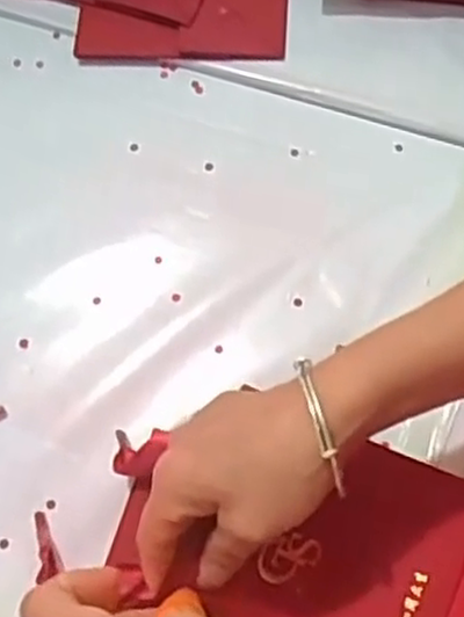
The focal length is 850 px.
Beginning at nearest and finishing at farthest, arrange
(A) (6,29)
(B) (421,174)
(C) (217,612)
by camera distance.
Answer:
(C) (217,612) → (B) (421,174) → (A) (6,29)

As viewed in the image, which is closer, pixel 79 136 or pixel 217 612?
pixel 217 612

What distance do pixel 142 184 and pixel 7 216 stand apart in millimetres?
86

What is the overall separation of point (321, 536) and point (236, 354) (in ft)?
0.403

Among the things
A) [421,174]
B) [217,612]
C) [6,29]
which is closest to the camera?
[217,612]

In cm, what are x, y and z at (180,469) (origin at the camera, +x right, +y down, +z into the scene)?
(-2.1, 6.6, 35.3)

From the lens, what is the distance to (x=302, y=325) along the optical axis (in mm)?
495

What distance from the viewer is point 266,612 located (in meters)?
0.403

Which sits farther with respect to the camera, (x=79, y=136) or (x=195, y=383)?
(x=79, y=136)

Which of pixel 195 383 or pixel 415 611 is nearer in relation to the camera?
pixel 415 611

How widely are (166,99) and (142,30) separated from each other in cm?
4.8

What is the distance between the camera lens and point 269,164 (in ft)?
1.755

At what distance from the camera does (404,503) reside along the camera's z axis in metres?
0.418

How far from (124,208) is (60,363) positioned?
4.15 inches

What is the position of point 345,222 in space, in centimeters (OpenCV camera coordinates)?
(7.0, -5.3, 51.7)

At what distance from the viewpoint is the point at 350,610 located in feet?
1.330

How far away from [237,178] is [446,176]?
0.433ft

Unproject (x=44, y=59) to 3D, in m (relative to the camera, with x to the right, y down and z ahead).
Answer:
(-0.125, -0.167, 0.572)

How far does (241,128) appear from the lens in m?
0.546

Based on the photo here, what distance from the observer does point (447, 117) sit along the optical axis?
0.531 metres

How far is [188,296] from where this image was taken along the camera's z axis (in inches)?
19.93

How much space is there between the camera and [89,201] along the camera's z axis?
538 millimetres

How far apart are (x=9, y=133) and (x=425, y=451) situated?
1.074ft
